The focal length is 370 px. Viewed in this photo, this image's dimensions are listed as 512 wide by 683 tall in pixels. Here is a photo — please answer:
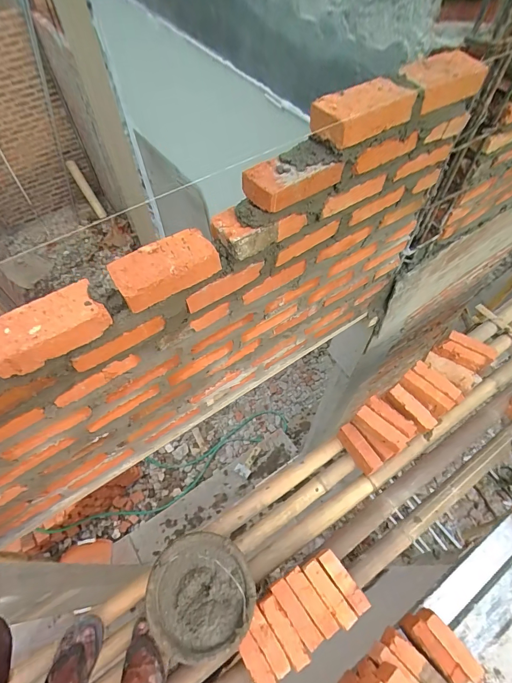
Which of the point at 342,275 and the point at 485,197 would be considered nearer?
the point at 342,275

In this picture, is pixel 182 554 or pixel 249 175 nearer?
pixel 249 175

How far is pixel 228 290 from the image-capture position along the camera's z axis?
25.71 inches

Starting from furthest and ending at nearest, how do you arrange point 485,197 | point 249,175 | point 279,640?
point 485,197, point 279,640, point 249,175

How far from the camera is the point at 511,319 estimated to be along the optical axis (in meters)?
1.537

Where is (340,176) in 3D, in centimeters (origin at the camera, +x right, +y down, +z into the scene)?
(13.9, -27.1, 60.5)

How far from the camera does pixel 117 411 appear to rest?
0.729 metres

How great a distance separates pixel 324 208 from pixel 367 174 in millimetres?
97

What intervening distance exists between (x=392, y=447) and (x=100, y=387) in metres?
0.871

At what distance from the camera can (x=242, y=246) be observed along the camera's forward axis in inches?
23.02

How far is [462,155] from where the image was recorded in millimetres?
836

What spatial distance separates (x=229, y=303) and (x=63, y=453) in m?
0.437

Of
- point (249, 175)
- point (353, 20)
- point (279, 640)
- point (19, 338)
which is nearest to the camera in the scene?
point (19, 338)

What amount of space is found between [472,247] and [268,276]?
99.0 centimetres

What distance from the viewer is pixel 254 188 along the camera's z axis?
22.29 inches

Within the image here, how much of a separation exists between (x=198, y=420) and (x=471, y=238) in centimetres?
107.9

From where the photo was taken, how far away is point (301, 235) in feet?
2.164

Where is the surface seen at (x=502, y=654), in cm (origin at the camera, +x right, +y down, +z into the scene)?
(71.6, 90.9, 106.9)

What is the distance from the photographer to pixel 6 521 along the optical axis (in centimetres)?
79.5

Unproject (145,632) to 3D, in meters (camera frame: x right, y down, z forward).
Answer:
(-0.293, 0.769, 0.973)

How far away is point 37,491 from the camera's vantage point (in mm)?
777

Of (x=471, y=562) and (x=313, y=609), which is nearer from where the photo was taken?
(x=313, y=609)

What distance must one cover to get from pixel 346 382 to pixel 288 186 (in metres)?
1.318
